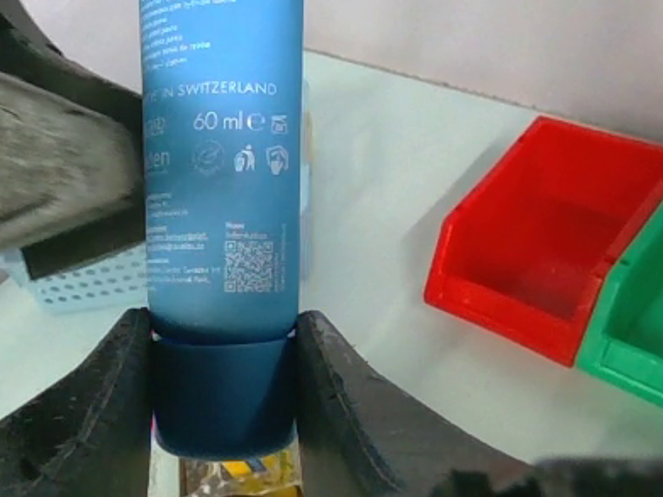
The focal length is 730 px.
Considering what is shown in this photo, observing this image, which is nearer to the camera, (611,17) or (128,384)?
(128,384)

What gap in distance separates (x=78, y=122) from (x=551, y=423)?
1.545 feet

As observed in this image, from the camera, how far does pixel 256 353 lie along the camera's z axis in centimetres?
11.6

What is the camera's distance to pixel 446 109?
779mm

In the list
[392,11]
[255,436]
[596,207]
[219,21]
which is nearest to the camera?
[255,436]

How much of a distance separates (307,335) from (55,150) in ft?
0.185

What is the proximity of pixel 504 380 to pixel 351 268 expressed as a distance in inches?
6.57

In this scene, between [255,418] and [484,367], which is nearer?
[255,418]

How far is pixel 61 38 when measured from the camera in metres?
0.751

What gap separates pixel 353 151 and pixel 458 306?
25.7 centimetres

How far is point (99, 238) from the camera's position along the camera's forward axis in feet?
0.582

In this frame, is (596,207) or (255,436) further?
(596,207)

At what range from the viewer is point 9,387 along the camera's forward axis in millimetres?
628

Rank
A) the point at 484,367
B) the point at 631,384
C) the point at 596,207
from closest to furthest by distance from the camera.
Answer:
the point at 631,384, the point at 484,367, the point at 596,207

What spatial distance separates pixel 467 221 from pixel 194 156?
18.15 inches

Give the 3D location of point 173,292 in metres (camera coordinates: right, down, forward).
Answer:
(-0.029, 0.008, 0.130)

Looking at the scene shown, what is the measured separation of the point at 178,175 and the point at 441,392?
451mm

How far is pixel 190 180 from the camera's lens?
12.6 centimetres

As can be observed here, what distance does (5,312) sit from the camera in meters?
0.697

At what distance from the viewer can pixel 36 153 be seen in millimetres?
103

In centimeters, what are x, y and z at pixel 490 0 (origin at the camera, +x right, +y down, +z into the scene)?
(15.0, -24.0, 73.0)

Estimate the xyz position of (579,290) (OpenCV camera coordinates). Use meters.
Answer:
(0.184, 0.032, 0.583)

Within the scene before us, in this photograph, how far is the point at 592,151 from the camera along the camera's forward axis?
607 mm
